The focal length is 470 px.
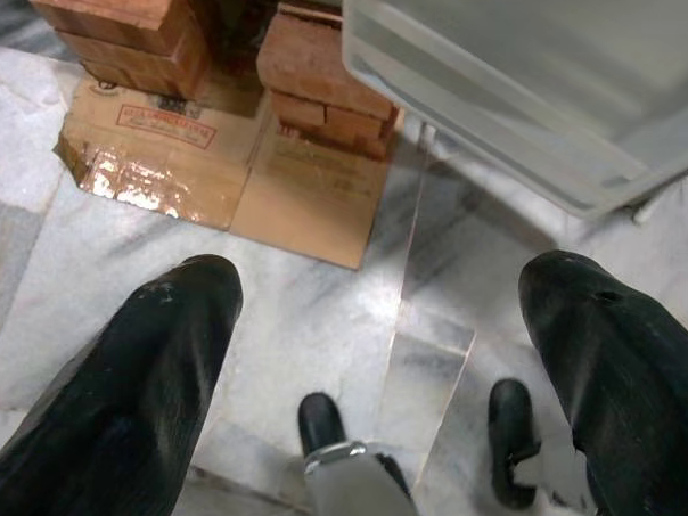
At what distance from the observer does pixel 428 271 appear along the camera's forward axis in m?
0.730

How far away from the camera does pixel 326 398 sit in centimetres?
68.3

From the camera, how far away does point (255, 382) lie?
2.290 ft

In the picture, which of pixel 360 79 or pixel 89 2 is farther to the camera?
pixel 89 2

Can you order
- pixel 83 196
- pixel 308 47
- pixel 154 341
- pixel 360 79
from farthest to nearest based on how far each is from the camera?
pixel 83 196, pixel 308 47, pixel 360 79, pixel 154 341

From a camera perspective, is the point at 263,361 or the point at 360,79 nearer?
the point at 360,79

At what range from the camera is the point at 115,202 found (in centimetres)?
75.6

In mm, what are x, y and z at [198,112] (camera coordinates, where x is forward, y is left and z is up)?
(785, 246, 247)

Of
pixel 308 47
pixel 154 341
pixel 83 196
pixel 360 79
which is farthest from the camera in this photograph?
pixel 83 196

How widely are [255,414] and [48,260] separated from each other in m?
0.410

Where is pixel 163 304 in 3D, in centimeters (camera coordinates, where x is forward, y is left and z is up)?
(7.3, 2.8, -0.7)

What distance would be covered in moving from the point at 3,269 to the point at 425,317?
66.8cm

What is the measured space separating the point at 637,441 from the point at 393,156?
0.733 meters

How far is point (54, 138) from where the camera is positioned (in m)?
0.784

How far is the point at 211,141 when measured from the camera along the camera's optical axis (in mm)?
774

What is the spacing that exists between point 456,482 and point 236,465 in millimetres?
322

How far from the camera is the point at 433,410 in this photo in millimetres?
692

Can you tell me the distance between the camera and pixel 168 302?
0.074 meters

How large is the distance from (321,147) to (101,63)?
1.231ft

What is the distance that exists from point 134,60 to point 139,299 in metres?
0.758

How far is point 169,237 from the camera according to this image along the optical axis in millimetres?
743

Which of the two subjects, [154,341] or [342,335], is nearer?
[154,341]

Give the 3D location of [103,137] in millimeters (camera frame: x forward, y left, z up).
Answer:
(777, 403, 202)
